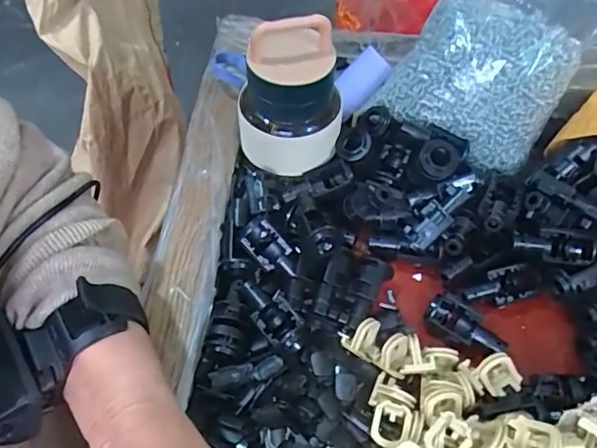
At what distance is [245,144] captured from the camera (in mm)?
386

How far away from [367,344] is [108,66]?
2.042 ft

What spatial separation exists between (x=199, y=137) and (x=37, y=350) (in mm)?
217

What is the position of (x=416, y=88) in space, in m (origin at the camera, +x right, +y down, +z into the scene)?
(0.091, -0.104, 0.390)

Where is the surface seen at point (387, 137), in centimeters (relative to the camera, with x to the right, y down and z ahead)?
(7.0, -6.8, 39.9)

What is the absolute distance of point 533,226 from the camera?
1.153 ft

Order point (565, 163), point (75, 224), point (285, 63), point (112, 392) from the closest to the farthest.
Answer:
point (112, 392) < point (75, 224) < point (285, 63) < point (565, 163)

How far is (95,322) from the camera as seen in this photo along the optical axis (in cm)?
26.3

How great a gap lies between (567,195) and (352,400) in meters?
0.206

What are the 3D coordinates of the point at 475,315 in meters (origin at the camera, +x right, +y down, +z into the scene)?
(0.118, 0.061, 0.338)

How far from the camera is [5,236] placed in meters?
0.297

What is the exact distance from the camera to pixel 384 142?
15.74 inches

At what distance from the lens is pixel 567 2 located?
0.384 meters

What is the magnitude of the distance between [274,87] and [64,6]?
21.88 inches

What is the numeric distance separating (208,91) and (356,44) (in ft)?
0.470

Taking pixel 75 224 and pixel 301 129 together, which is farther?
pixel 301 129

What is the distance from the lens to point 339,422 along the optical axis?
11.81 inches

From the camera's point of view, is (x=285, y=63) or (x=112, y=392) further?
(x=285, y=63)

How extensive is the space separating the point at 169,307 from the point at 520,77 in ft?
0.963

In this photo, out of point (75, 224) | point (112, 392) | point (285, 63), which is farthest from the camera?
point (285, 63)

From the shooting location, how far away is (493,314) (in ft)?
1.155

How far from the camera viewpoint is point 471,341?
1.083ft

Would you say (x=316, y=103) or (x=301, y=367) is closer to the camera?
(x=301, y=367)
